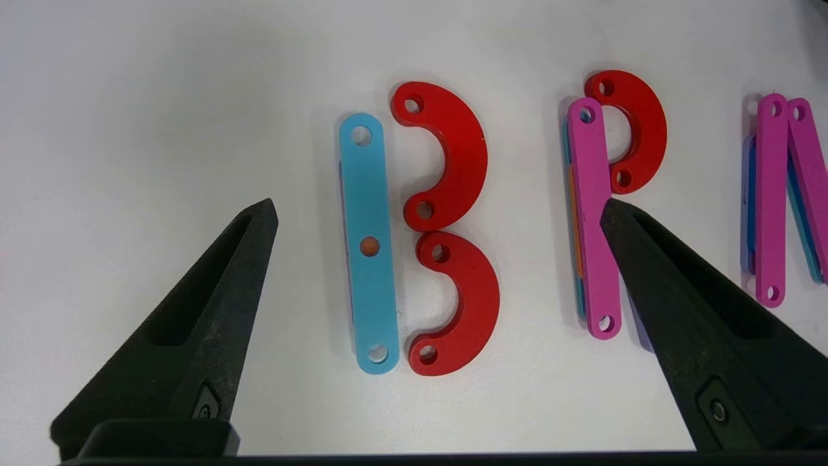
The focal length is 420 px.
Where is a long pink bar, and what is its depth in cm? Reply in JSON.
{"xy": [803, 140], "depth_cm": 25.9}
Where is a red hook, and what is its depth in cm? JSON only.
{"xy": [613, 86], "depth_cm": 22.9}
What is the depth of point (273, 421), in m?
0.194
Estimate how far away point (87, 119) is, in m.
0.172
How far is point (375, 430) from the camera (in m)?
0.206
